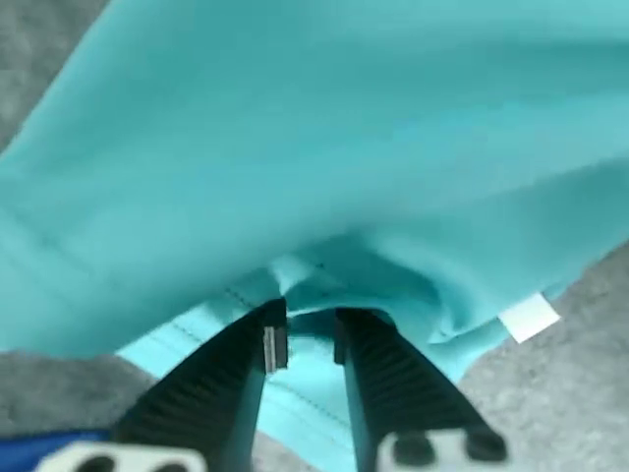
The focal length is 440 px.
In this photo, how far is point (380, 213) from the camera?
120 mm

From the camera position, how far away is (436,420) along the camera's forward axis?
0.271 feet

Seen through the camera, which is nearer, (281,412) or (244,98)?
(244,98)

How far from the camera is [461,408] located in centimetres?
8.5

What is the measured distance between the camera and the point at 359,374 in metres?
0.097

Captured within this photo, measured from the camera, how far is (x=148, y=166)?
0.108 m

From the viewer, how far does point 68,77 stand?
9.9 cm

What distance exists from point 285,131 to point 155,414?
69mm

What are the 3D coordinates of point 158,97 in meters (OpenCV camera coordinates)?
(-0.037, -0.033, 0.107)

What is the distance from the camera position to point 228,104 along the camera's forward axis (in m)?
0.109

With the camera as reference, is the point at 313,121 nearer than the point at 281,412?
Yes

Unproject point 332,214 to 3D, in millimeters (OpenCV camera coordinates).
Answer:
(5, -6, 118)

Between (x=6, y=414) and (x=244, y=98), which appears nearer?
(x=244, y=98)

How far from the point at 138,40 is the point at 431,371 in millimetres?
97

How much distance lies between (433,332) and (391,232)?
3.6cm

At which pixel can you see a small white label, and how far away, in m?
(531, 317), 0.135 m

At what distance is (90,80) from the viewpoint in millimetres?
101

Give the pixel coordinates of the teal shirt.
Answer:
[324, 148]
